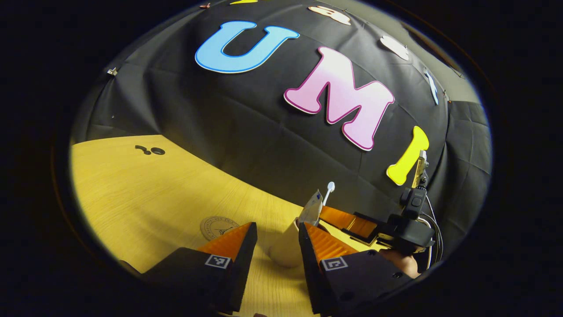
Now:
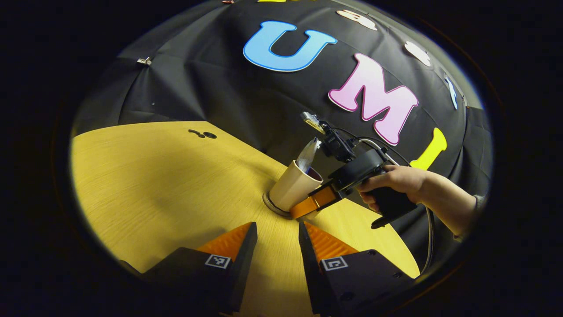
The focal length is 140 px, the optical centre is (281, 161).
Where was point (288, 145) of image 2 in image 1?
[244, 159]
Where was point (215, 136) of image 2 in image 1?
[164, 152]
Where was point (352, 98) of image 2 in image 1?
[314, 98]
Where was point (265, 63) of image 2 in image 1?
[215, 66]
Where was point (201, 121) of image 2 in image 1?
[152, 135]
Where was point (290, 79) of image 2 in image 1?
[241, 81]
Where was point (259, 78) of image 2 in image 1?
[209, 82]
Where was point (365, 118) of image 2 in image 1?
[330, 120]
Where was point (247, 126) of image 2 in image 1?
[198, 138]
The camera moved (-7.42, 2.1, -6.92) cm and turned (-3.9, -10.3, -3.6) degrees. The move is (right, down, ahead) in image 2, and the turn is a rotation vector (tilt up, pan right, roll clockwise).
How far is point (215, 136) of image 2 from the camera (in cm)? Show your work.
Match in image 1: (164, 152)
Lens distortion: too large to triangulate
Estimated depth ≈ 47.8 cm
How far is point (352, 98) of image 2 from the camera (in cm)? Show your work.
Match in image 1: (314, 98)
Lens distortion: too large to triangulate
Estimated depth ≈ 40.8 cm
